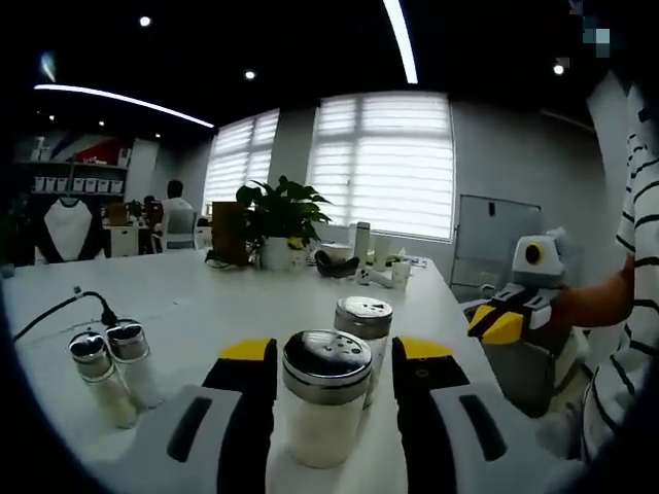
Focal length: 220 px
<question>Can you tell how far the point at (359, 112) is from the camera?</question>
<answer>~2.32 m</answer>
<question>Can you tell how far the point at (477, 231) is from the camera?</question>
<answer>~1.63 m</answer>
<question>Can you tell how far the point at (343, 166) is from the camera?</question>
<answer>~2.43 m</answer>
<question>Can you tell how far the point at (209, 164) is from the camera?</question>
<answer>~3.49 m</answer>
